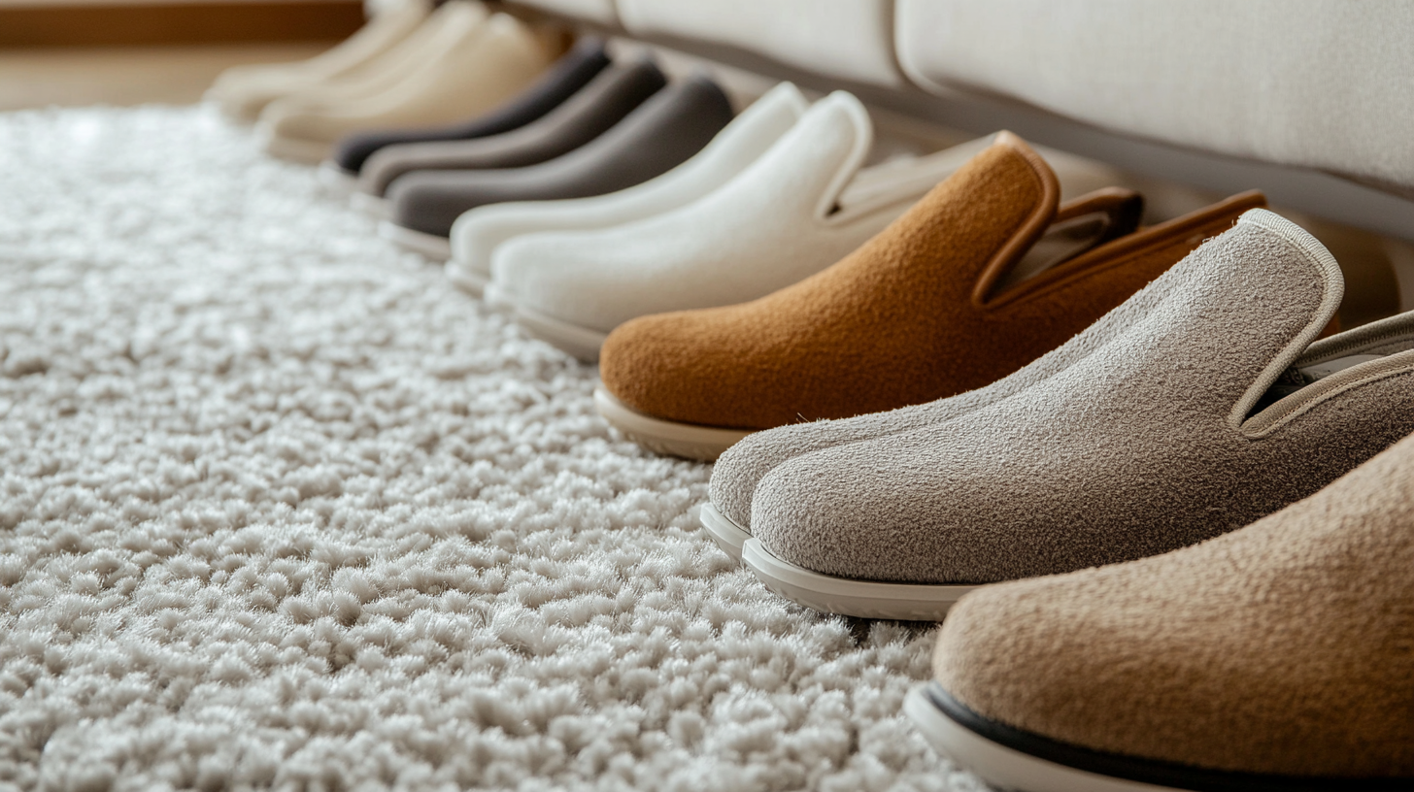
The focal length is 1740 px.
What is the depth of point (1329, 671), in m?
0.471
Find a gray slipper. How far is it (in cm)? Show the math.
Location: (571, 170)
Edge pixels: (382, 226), (730, 111)
Apparent size = sqrt((730 - 382)**2 + (226 - 111)**2) = 367 px
Real size ~ 20.2 cm
Distance from the camera = focal length * real size / apparent size = 1740 * 20.2 / 367 = 95.8 cm
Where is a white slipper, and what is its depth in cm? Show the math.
Location: (730, 228)
Edge pixels: (518, 305), (985, 143)
Apparent size = sqrt((985 - 518)**2 + (305 - 143)**2) = 494 px
Real size ~ 21.6 cm
Distance from the camera = focal length * real size / apparent size = 1740 * 21.6 / 494 = 76.1 cm
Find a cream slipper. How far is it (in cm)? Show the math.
Location: (625, 201)
Edge pixels: (447, 263), (806, 108)
Apparent size = sqrt((806 - 447)**2 + (263 - 108)**2) = 391 px
Real size ~ 19.6 cm
Distance from the camera = focal length * real size / apparent size = 1740 * 19.6 / 391 = 87.2 cm
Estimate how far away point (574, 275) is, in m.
0.773
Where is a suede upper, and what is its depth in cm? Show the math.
Location: (890, 310)
Edge pixels: (618, 395), (1252, 203)
Apparent size = sqrt((1252 - 618)**2 + (395 - 203)**2) = 662 px
Real size ~ 24.6 cm
Distance from the camera = focal length * real size / apparent size = 1740 * 24.6 / 662 = 64.7 cm
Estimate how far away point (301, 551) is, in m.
0.607
